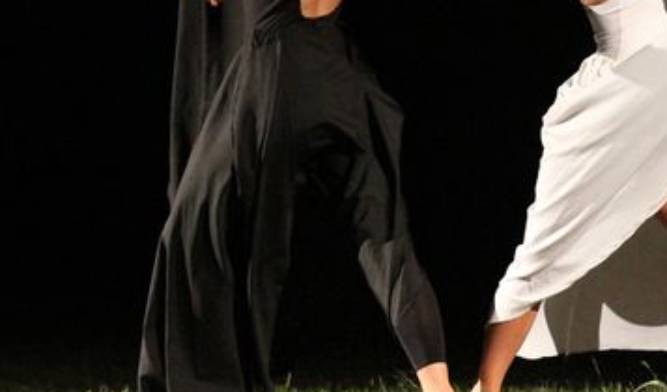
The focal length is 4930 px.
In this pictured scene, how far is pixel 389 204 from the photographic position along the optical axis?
13180 mm

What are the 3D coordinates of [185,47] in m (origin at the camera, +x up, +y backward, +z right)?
(0.42, -14.06, -0.42)

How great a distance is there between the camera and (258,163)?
13.2 m

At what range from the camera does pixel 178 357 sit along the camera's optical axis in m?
13.3

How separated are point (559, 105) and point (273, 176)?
0.79 metres

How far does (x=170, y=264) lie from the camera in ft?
44.0

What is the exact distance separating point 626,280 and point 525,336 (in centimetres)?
58

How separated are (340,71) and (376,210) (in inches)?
15.7

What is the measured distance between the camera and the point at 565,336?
13993mm

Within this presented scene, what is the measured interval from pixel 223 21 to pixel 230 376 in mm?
1137

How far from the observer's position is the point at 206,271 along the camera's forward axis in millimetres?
13358

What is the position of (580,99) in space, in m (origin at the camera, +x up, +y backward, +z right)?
(0.26, -13.12, 0.66)

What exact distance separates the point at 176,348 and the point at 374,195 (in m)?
0.70

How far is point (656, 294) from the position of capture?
14.1 metres

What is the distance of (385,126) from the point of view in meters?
13.3

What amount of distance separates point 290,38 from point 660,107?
1.02 m

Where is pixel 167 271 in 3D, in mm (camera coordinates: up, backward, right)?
(-206, -13429, -452)

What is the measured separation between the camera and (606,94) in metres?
13.1
